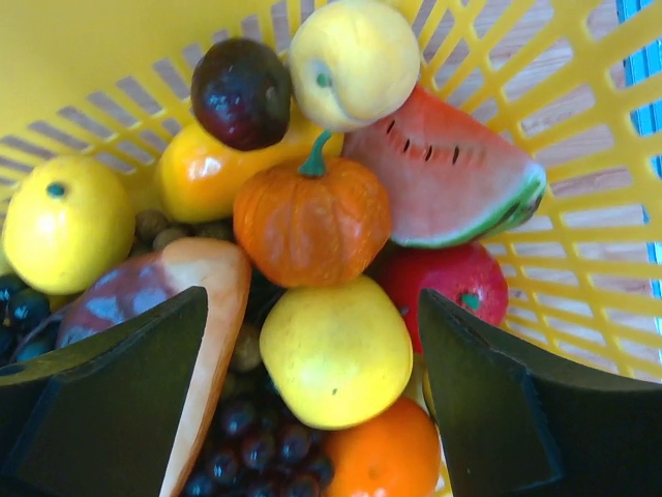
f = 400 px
- How wide does the hand have to open to take the orange toy pumpkin at (313, 217)?
- 6.9 cm
- What's the depth of the orange toy pumpkin at (313, 217) in this frame?
- 17.1 cm
